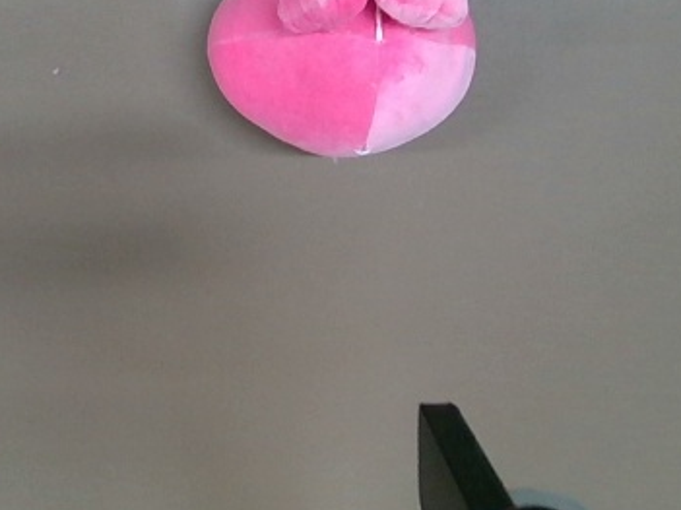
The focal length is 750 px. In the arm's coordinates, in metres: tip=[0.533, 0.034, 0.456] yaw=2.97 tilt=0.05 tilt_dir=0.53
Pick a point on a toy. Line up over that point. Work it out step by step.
Toy: pixel (340, 41)
Going straight down, the gripper lands at: (249, 136)
Error right in the picture: about 0.059 m
Error up in the picture: about 0.077 m
Picture right, in the arm's axes = (cos(yaw), sin(yaw)) = (cos(2.97), sin(2.97)) = (-0.985, 0.171)
Picture up, in the arm's axes = (-sin(yaw), cos(yaw)) = (-0.171, -0.985)
Move = error right * picture right + error up * picture up = 0.059 * (-0.985, 0.171) + 0.077 * (-0.171, -0.985) = (-0.071, -0.066) m
Goal = tip + move = (0.533, 0.034) + (-0.071, -0.066) = (0.462, -0.032) m
Length of the move = sqrt((-0.071)^2 + (-0.066)^2) = 0.097 m
Lined up before the move (within 0.02 m)? 0.097 >= 0.02, so no
